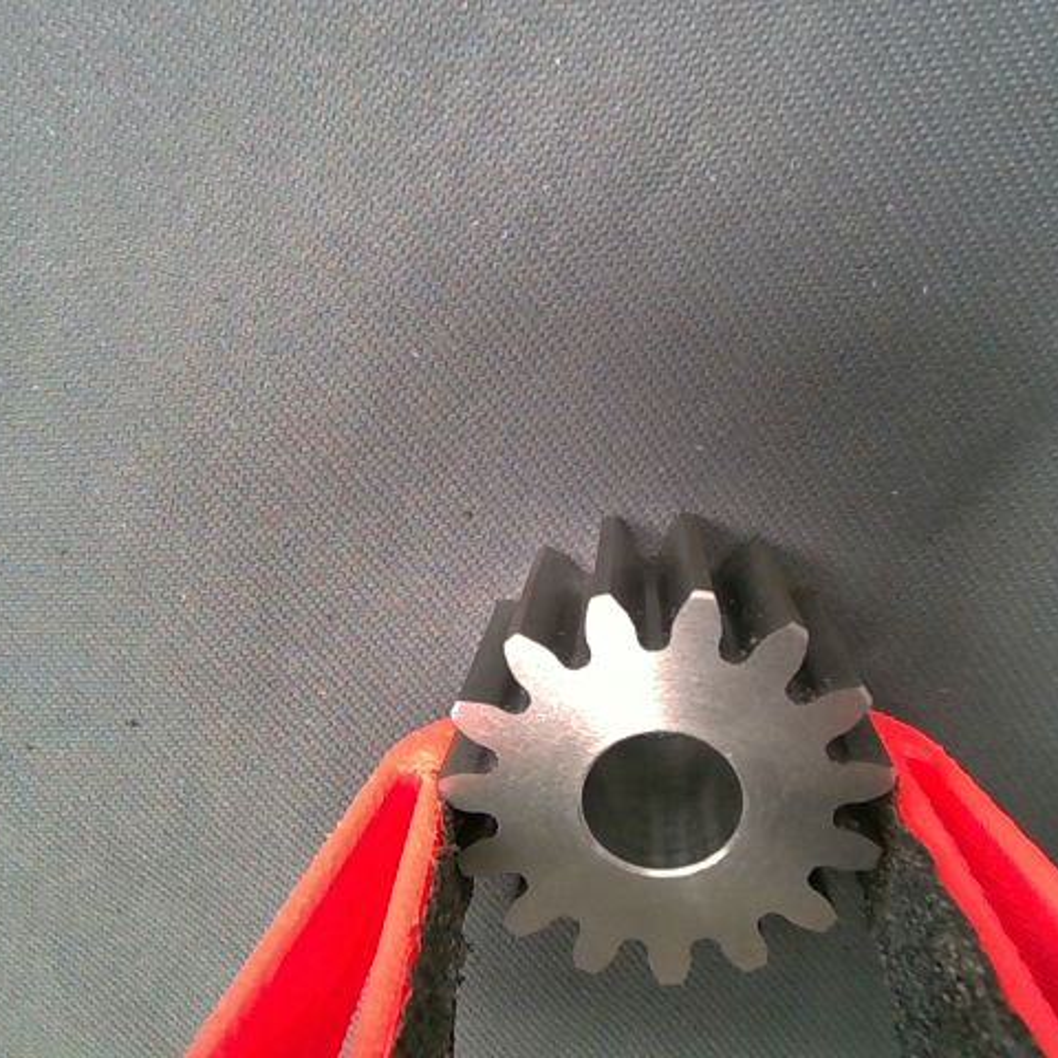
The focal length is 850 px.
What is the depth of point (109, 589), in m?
0.102
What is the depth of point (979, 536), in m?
0.092
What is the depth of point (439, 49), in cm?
8.3
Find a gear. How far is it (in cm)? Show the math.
Position in the image: (664, 792)
Edge pixels: (527, 582), (759, 917)
Span in pixels = sqrt((759 - 527)**2 + (917 - 582)**2) = 407 px
Physical span ~ 3.9 cm
Depth = focal length * physical span / span in pixels = 850 * 3.9 / 407 = 8.1 cm
